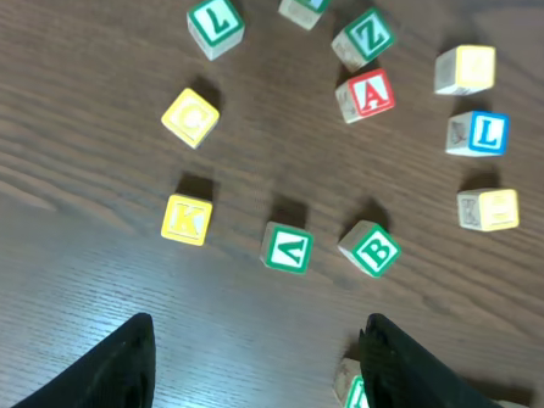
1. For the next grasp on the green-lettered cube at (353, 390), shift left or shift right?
right
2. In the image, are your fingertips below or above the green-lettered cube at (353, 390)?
above
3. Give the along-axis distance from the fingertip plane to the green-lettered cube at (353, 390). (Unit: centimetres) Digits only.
13.1
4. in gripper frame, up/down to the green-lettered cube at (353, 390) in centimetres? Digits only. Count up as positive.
-18.8
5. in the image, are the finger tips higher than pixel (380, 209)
no
